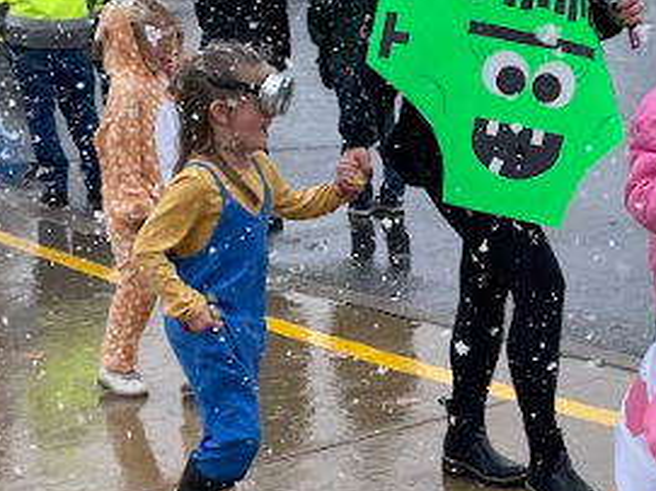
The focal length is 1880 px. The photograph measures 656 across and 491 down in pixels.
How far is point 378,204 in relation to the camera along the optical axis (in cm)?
930

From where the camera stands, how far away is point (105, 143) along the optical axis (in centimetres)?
664

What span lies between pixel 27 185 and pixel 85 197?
684 millimetres

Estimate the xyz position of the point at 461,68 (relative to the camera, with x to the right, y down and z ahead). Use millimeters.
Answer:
(312, -417, 4447)

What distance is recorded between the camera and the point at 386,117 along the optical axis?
15.3 feet

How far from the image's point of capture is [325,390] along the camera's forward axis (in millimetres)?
6054

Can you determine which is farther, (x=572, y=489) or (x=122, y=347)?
(x=122, y=347)

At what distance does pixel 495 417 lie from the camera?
5.63 m

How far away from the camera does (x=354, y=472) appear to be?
17.0ft

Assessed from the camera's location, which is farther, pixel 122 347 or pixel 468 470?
pixel 122 347

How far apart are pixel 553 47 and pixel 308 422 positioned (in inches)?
66.7

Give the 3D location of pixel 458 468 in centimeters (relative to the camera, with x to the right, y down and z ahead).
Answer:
(35, 59, 502)

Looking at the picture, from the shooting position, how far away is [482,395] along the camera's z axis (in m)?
4.92

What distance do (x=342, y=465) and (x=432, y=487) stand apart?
1.10 ft

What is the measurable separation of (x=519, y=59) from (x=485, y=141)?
0.21 meters

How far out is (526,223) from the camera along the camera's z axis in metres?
4.59

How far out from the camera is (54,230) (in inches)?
376

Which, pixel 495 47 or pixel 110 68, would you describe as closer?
pixel 495 47

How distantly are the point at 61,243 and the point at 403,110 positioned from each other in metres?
4.79

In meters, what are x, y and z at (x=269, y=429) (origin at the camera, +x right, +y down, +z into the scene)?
(-0.16, 0.54, 5.66)

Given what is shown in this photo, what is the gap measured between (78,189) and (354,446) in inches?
230
